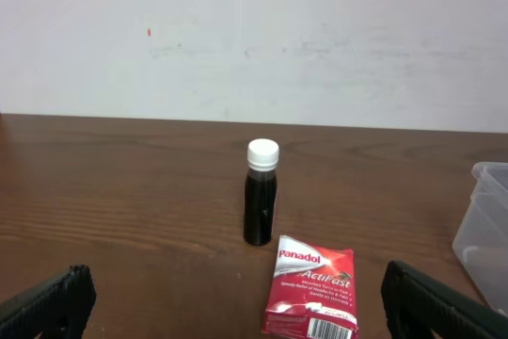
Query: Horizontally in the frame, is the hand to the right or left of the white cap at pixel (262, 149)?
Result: Left.
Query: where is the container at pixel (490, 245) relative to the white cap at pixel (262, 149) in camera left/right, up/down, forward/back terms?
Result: 8.0 inches to the right, 3.4 inches down and 0.7 inches back.
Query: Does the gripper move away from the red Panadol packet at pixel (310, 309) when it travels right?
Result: Nope.
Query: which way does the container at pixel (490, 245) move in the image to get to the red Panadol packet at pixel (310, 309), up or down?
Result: Down.
